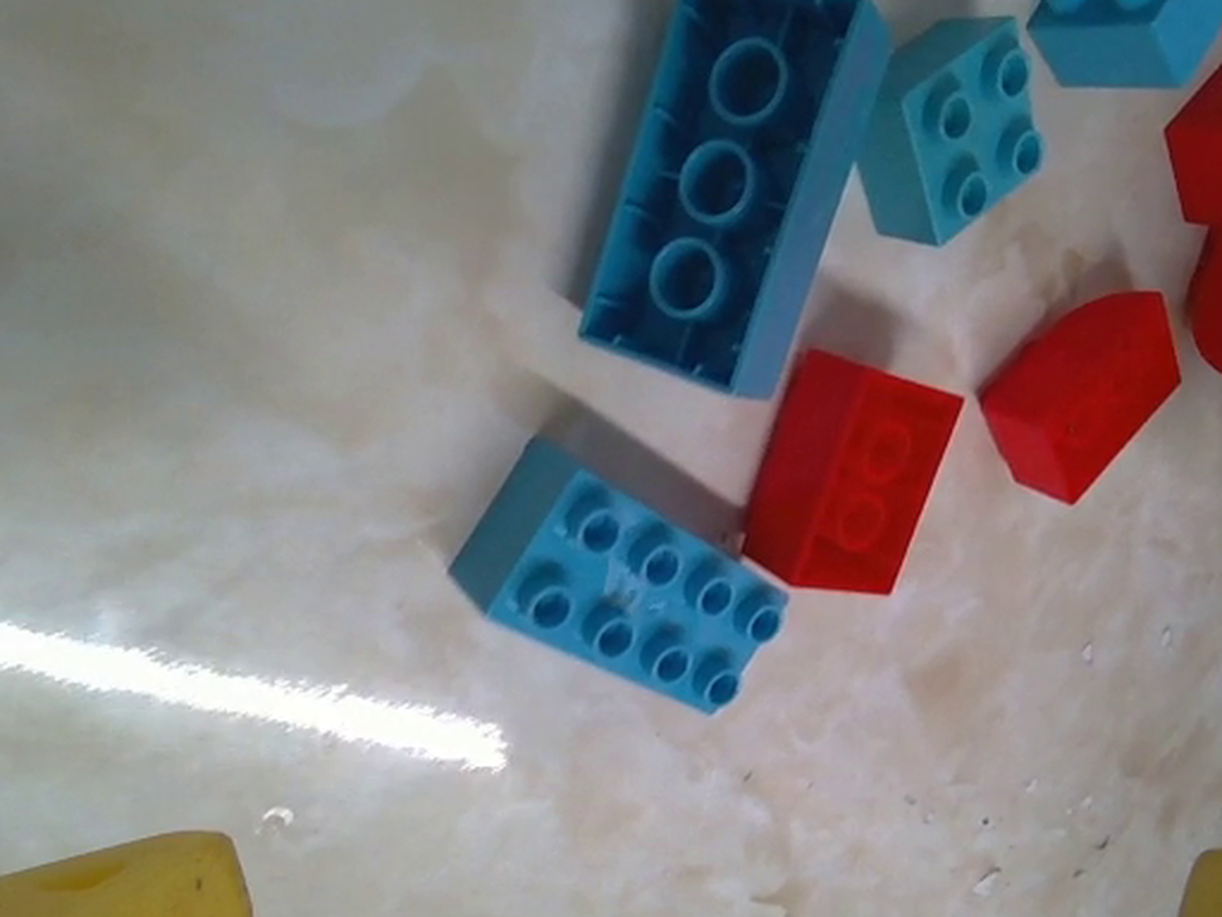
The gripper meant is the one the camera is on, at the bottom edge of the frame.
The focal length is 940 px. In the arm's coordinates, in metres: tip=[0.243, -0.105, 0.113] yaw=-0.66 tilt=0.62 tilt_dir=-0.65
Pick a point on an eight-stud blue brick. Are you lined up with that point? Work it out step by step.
Eight-stud blue brick: at (566, 562)
Spot straight below the gripper: (386, 537)
Gap right in the picture ~ 0.026 m
Gap up in the picture ~ -0.005 m
Picture right, in the arm's axes = (cos(yaw), sin(yaw)) = (cos(-0.66), sin(-0.66)) = (0.790, -0.613)
Picture up, in the arm's axes = (-sin(yaw), cos(yaw)) = (0.613, 0.790)
Move = gap right * picture right + gap up * picture up = 0.026 * (0.790, -0.613) + (-0.005) * (0.613, 0.790) = (0.017, -0.020) m
New position = tip + move = (0.243, -0.105) + (0.017, -0.020) = (0.260, -0.125) m
Distance to move = sqrt(0.017**2 + (-0.020)**2) = 0.026 m
Lined up (within 0.02 m)? 0.026 >= 0.02, so no
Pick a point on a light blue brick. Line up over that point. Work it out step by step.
Light blue brick: at (1113, 25)
Spot straight below the gripper: (386, 537)
Gap right in the picture ~ 0.151 m
Gap up in the picture ~ 0.084 m
Picture right, in the arm's axes = (cos(yaw), sin(yaw)) = (cos(-0.66), sin(-0.66)) = (0.790, -0.613)
Picture up, in the arm's axes = (-sin(yaw), cos(yaw)) = (0.613, 0.790)
Move = gap right * picture right + gap up * picture up = 0.151 * (0.790, -0.613) + 0.084 * (0.613, 0.790) = (0.171, -0.026) m
New position = tip + move = (0.243, -0.105) + (0.171, -0.026) = (0.414, -0.131) m
Distance to move = sqrt(0.171**2 + (-0.026)**2) = 0.173 m
Lined up already (within 0.02 m)? 0.173 >= 0.02, so no
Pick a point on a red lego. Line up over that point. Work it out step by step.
Red lego: at (858, 440)
Spot straight below the gripper: (386, 537)
Gap right in the picture ~ 0.093 m
Gap up in the picture ~ 0.006 m
Picture right, in the arm's axes = (cos(yaw), sin(yaw)) = (cos(-0.66), sin(-0.66)) = (0.790, -0.613)
Picture up, in the arm's axes = (-sin(yaw), cos(yaw)) = (0.613, 0.790)
Move = gap right * picture right + gap up * picture up = 0.093 * (0.790, -0.613) + 0.006 * (0.613, 0.790) = (0.077, -0.052) m
New position = tip + move = (0.243, -0.105) + (0.077, -0.052) = (0.320, -0.157) m
Distance to move = sqrt(0.077**2 + (-0.052)**2) = 0.093 m
Lined up already (within 0.02 m)? 0.093 >= 0.02, so no
